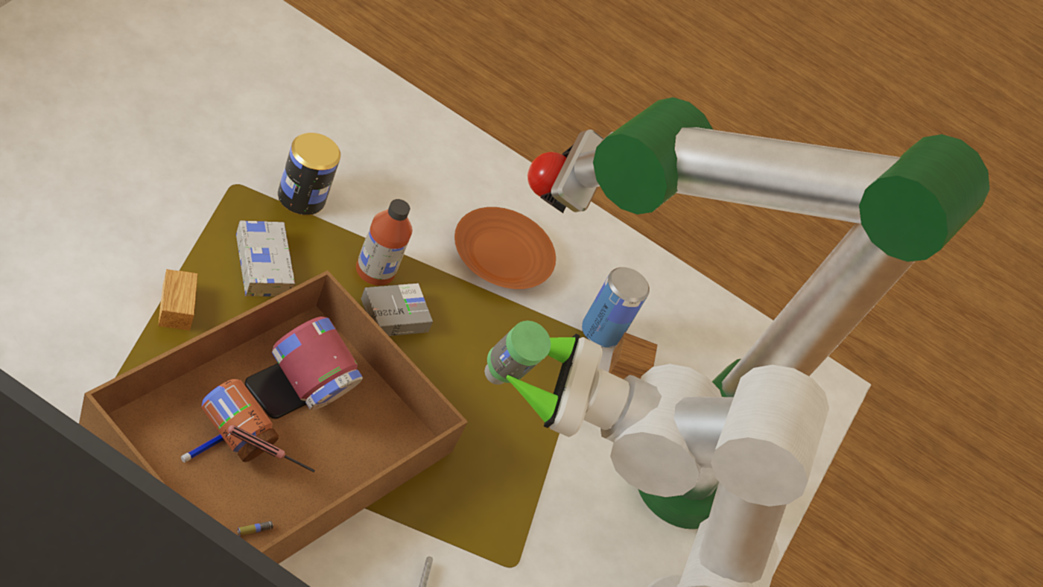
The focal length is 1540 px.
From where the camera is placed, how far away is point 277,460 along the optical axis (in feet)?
6.630

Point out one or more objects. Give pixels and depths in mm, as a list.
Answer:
- box (398, 308): 2218 mm
- cube (632, 357): 2270 mm

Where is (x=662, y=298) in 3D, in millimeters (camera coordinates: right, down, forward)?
(225, 8, 2443)

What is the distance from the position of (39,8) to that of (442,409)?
0.941m

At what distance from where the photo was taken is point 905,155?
5.652 ft

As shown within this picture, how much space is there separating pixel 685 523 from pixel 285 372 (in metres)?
0.595

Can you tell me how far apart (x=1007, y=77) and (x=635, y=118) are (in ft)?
9.934

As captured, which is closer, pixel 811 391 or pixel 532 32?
pixel 811 391

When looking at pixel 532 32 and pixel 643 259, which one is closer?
pixel 643 259

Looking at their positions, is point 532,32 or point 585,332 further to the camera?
point 532,32

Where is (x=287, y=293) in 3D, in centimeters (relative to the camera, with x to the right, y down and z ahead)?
(-32.2, -0.1, 210.8)

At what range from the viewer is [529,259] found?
7.865 feet

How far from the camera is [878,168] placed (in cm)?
171.7

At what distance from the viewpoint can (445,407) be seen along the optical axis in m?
2.081

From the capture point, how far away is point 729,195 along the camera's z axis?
180.4cm

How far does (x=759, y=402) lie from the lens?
171.5cm

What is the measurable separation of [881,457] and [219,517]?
1899 mm

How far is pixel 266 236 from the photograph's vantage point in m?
2.217
